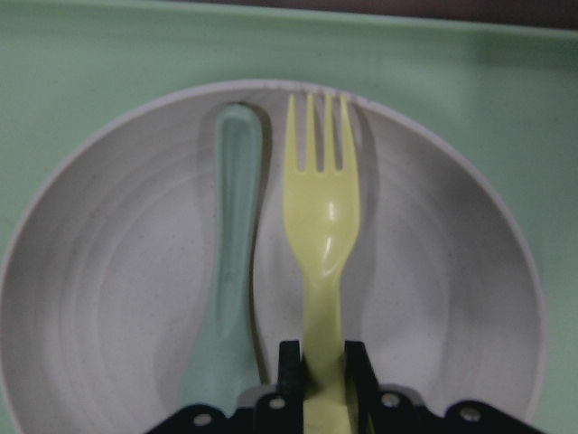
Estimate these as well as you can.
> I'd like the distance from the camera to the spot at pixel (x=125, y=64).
~6.3 inches
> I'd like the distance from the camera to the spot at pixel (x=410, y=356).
~7.1 inches
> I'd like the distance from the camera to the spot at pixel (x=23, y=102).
~6.4 inches
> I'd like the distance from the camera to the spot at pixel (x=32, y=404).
~6.6 inches
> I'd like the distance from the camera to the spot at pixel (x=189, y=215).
~6.6 inches
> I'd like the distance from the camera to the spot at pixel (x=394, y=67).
~6.3 inches
